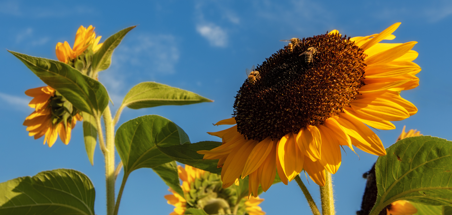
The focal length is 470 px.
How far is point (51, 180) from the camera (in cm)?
50.7
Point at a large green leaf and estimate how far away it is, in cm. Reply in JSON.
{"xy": [68, 82], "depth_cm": 52.6}
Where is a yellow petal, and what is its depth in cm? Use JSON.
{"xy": [379, 109], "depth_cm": 35.3}
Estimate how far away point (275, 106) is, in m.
0.373
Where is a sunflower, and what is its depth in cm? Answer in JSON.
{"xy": [315, 107], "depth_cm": 35.5}
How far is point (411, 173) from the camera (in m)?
0.367
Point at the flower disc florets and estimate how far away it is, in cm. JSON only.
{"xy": [299, 88], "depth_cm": 36.5}
